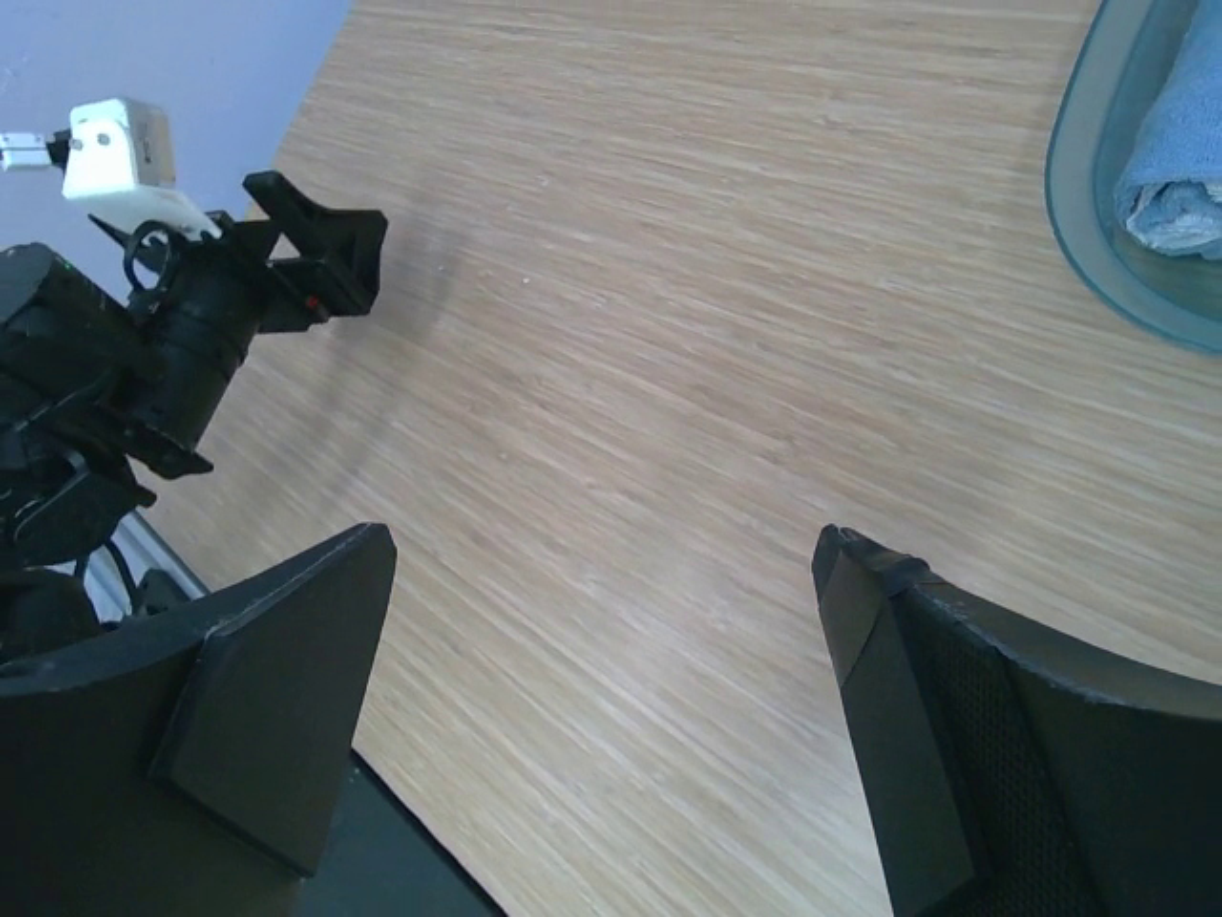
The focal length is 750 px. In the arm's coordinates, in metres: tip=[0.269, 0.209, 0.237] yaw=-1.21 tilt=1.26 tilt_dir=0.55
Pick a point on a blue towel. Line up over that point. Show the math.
Blue towel: at (1169, 191)
Where the gripper would land: (854, 641)
Error right in the image ~ 0.142 m
Error up in the image ~ 0.152 m
Image right, in the arm's axes = (cos(yaw), sin(yaw)) = (cos(-1.21), sin(-1.21)) = (0.353, -0.936)
Image up, in the arm's axes = (-sin(yaw), cos(yaw)) = (0.936, 0.353)
Move = error right * image right + error up * image up = 0.142 * (0.353, -0.936) + 0.152 * (0.936, 0.353) = (0.192, -0.079) m
Target = tip + move = (0.269, 0.209) + (0.192, -0.079) = (0.461, 0.130) m
Distance to move = sqrt(0.192**2 + (-0.079)**2) = 0.208 m
Lined up to begin with (within 0.02 m)? 0.208 >= 0.02, so no
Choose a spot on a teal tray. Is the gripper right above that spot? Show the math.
Teal tray: at (1096, 249)
Where the gripper would land: (854, 641)
Error right in the image ~ 0.111 m
Error up in the image ~ 0.119 m
Image right, in the arm's axes = (cos(yaw), sin(yaw)) = (cos(-1.21), sin(-1.21)) = (0.353, -0.936)
Image up, in the arm's axes = (-sin(yaw), cos(yaw)) = (0.936, 0.353)
Move = error right * image right + error up * image up = 0.111 * (0.353, -0.936) + 0.119 * (0.936, 0.353) = (0.151, -0.062) m
Target = tip + move = (0.269, 0.209) + (0.151, -0.062) = (0.420, 0.147) m
Distance to move = sqrt(0.151**2 + (-0.062)**2) = 0.163 m
Lined up (within 0.02 m)? 0.163 >= 0.02, so no
